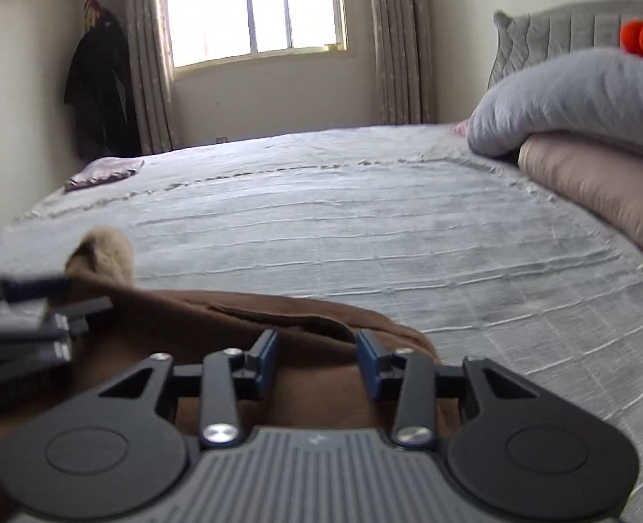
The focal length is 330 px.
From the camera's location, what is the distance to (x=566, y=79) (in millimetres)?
425

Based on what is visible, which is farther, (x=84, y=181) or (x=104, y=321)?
(x=84, y=181)

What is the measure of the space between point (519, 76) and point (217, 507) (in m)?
0.98

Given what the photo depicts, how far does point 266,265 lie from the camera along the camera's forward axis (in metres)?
0.39

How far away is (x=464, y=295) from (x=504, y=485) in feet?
0.96

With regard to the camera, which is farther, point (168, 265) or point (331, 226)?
point (331, 226)

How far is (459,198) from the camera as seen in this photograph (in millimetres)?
555

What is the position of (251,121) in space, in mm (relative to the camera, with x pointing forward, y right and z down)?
(2164, -491, -991)

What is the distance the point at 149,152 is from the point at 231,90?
0.72 m

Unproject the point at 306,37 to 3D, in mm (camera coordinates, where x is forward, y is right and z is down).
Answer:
(2032, -106, -1648)

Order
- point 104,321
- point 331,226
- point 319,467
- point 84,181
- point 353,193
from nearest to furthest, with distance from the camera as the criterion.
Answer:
point 319,467
point 104,321
point 331,226
point 353,193
point 84,181

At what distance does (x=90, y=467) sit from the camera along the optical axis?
0.04m

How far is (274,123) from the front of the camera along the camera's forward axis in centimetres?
218.7

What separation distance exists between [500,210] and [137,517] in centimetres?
57.8

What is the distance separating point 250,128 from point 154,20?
1116mm

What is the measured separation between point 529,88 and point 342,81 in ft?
5.96

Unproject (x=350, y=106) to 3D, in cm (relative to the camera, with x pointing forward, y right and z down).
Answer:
(217.1, 21.2, -110.1)

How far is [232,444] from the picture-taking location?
0.06 m

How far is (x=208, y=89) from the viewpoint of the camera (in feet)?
6.61

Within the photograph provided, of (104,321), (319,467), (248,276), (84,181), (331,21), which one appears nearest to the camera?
(319,467)

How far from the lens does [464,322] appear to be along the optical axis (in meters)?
0.28

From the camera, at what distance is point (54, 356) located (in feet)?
0.33

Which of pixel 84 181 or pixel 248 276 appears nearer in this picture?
pixel 248 276
